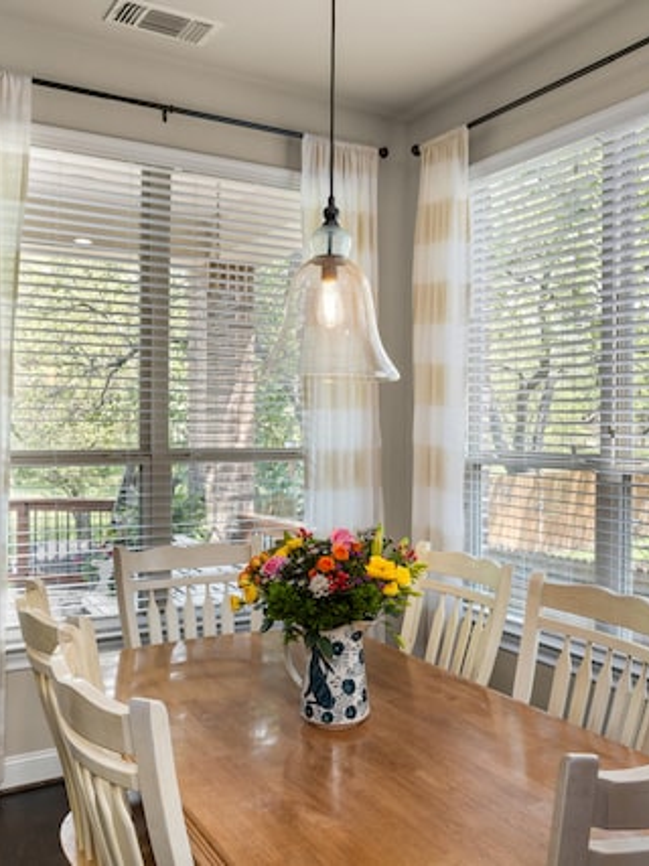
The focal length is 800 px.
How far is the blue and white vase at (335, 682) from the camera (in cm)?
171.8
